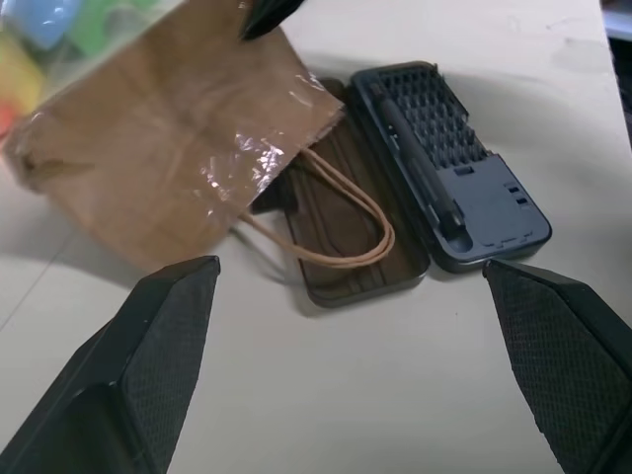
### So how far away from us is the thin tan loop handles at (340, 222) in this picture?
25.6 centimeters

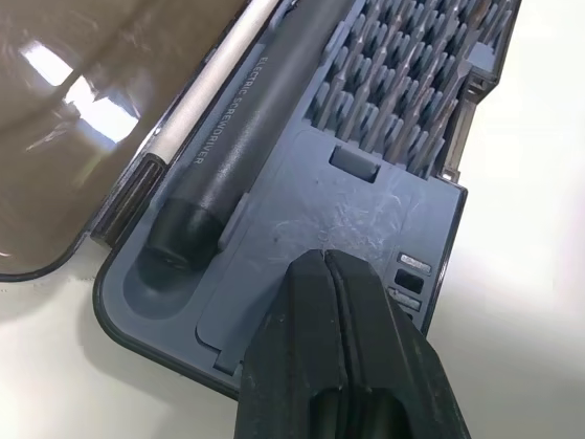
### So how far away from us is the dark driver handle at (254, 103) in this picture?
11.4 centimeters

